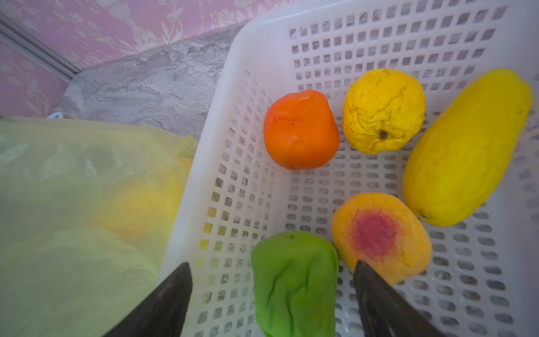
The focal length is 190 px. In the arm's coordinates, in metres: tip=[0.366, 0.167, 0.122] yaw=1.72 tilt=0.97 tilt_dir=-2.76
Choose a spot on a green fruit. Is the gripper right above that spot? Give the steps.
Green fruit: at (294, 283)
Going straight down, the gripper lands at: (284, 270)
Error right in the picture ≈ 0.005 m
Error up in the picture ≈ -0.006 m
Picture right, in the arm's axes = (cos(yaw), sin(yaw)) = (cos(1.72), sin(1.72)) = (-0.149, 0.989)
Picture up, in the arm's axes = (-sin(yaw), cos(yaw)) = (-0.989, -0.149)
Move = error right · picture right + error up · picture up = 0.005 · (-0.149, 0.989) + (-0.006) · (-0.989, -0.149) = (0.005, 0.006) m
Target = tip + move = (0.366, 0.167) + (0.005, 0.006) = (0.371, 0.173) m
Length of the move = √(0.005² + 0.006²) = 0.008 m
Lined up (within 0.02 m)? 0.008 < 0.02, so yes
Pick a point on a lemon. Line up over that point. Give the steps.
Lemon: at (383, 111)
Going straight down, the gripper lands at: (284, 270)
Error right in the picture ≈ 0.083 m
Error up in the picture ≈ 0.105 m
Picture right, in the arm's axes = (cos(yaw), sin(yaw)) = (cos(1.72), sin(1.72)) = (-0.149, 0.989)
Picture up, in the arm's axes = (-sin(yaw), cos(yaw)) = (-0.989, -0.149)
Move = error right · picture right + error up · picture up = 0.083 · (-0.149, 0.989) + 0.105 · (-0.989, -0.149) = (-0.116, 0.066) m
Target = tip + move = (0.366, 0.167) + (-0.116, 0.066) = (0.250, 0.233) m
Length of the move = √((-0.116)² + 0.066²) = 0.133 m
Already lined up (within 0.02 m)? 0.133 ≥ 0.02, so no
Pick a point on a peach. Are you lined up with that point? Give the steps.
Peach: at (382, 236)
Going straight down, the gripper lands at: (284, 270)
Error right in the picture ≈ 0.062 m
Error up in the picture ≈ 0.018 m
Picture right, in the arm's axes = (cos(yaw), sin(yaw)) = (cos(1.72), sin(1.72)) = (-0.149, 0.989)
Picture up, in the arm's axes = (-sin(yaw), cos(yaw)) = (-0.989, -0.149)
Move = error right · picture right + error up · picture up = 0.062 · (-0.149, 0.989) + 0.018 · (-0.989, -0.149) = (-0.027, 0.059) m
Target = tip + move = (0.366, 0.167) + (-0.027, 0.059) = (0.339, 0.226) m
Length of the move = √((-0.027)² + 0.059²) = 0.065 m
Lined up (within 0.02 m)? 0.065 ≥ 0.02, so no
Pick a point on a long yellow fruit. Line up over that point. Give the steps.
Long yellow fruit: at (466, 146)
Going straight down, the gripper lands at: (284, 270)
Error right in the picture ≈ 0.128 m
Error up in the picture ≈ 0.071 m
Picture right, in the arm's axes = (cos(yaw), sin(yaw)) = (cos(1.72), sin(1.72)) = (-0.149, 0.989)
Picture up, in the arm's axes = (-sin(yaw), cos(yaw)) = (-0.989, -0.149)
Move = error right · picture right + error up · picture up = 0.128 · (-0.149, 0.989) + 0.071 · (-0.989, -0.149) = (-0.089, 0.116) m
Target = tip + move = (0.366, 0.167) + (-0.089, 0.116) = (0.277, 0.283) m
Length of the move = √((-0.089)² + 0.116²) = 0.146 m
Already lined up (within 0.02 m)? 0.146 ≥ 0.02, so no
